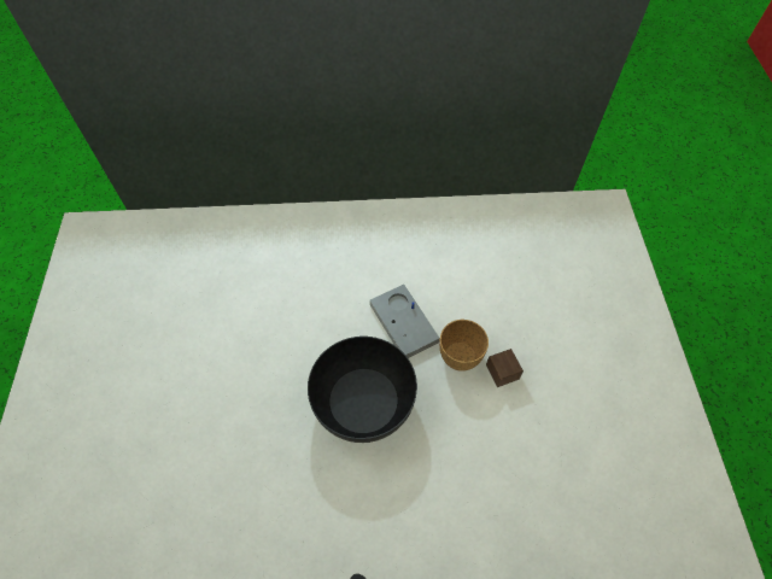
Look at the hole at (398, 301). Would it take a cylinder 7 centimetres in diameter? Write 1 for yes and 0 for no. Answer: 0
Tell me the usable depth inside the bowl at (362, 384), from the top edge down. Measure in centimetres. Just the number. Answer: 6
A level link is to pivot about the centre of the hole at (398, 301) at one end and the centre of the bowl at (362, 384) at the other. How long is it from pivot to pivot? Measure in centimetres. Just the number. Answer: 19
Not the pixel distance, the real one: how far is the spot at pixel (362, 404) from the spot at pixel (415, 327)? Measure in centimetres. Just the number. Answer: 16
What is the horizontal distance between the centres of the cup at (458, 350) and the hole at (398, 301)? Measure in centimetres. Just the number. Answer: 14
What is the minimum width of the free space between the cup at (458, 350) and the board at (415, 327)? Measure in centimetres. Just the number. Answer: 1
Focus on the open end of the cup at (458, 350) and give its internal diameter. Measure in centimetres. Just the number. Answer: 8
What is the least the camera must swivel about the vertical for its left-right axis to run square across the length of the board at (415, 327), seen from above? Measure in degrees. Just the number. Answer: 28
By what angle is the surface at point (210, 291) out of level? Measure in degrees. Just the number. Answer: 0
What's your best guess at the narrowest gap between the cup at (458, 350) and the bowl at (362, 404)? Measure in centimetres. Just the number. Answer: 6
